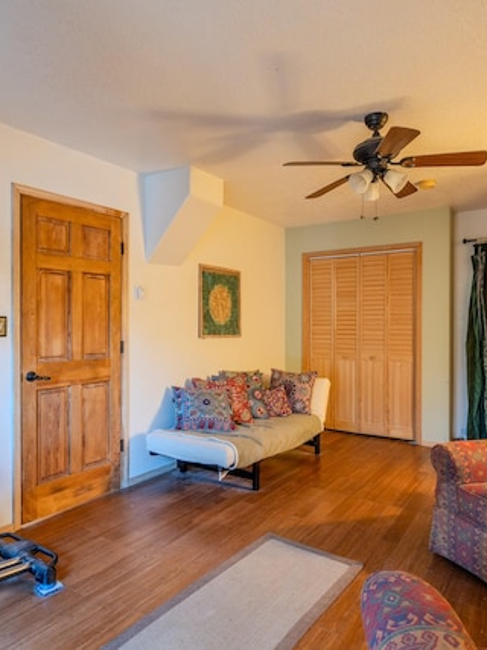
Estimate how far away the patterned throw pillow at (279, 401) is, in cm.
416.0
